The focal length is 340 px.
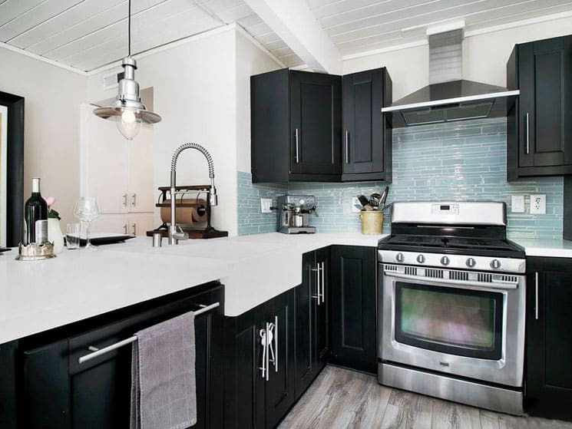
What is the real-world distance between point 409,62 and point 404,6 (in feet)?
1.99

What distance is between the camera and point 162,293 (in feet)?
3.14

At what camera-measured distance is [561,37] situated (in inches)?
84.3

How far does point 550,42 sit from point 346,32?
1.32 meters

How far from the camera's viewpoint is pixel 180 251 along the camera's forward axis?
162cm

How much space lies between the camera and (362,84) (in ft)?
8.64

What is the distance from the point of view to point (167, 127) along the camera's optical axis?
2.72 metres

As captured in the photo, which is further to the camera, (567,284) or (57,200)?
(57,200)

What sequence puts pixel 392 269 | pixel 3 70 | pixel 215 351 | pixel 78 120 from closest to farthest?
pixel 215 351 < pixel 392 269 < pixel 3 70 < pixel 78 120

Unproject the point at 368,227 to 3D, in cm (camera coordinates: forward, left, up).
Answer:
(273, -66, -10)

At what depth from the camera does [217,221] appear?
98.9 inches

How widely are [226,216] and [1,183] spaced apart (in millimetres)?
1716

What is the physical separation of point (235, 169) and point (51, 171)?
1.78 m

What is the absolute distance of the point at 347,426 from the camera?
1.80m

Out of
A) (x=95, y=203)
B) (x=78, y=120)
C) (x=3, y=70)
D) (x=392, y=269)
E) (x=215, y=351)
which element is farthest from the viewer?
(x=78, y=120)

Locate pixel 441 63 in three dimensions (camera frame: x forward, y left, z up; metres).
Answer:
(2.59, -1.18, 1.14)

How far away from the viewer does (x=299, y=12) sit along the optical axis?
2.18 m

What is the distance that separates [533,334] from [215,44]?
2.77 metres

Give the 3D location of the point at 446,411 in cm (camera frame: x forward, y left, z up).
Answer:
(197, -92, -114)

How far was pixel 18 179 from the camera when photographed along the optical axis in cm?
257

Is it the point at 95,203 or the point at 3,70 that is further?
the point at 3,70

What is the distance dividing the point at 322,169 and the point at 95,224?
7.26ft

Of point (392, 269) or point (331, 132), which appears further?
point (331, 132)
